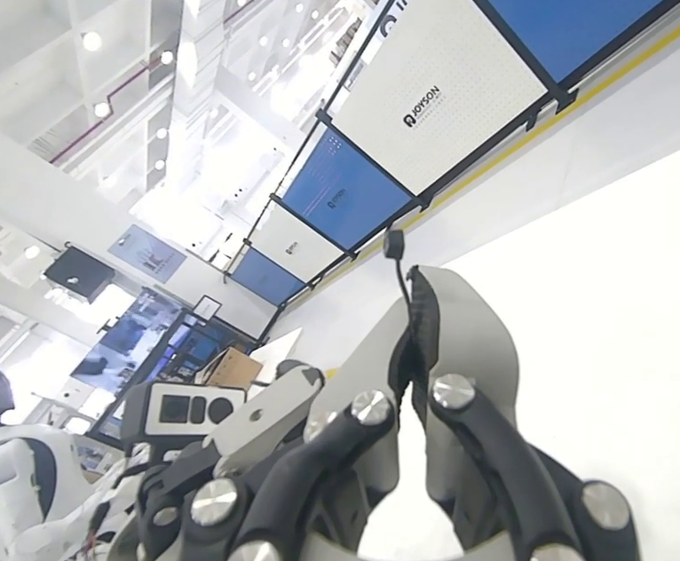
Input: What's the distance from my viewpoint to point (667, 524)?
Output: 7.3 in
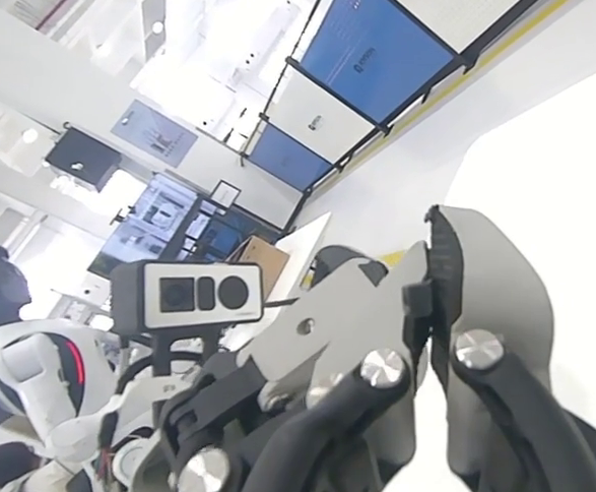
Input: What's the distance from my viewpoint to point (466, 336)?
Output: 3.3 in
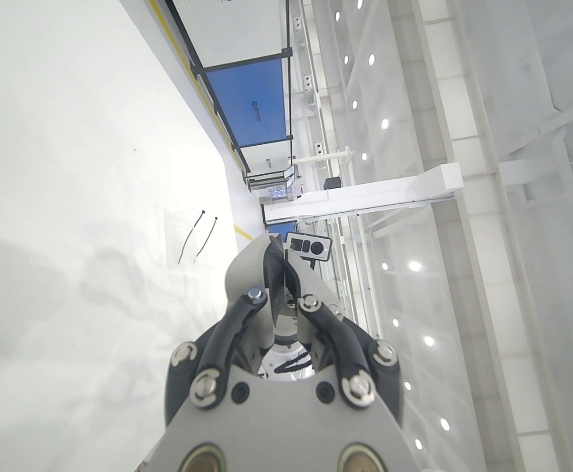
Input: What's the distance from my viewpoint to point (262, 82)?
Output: 65.0 in
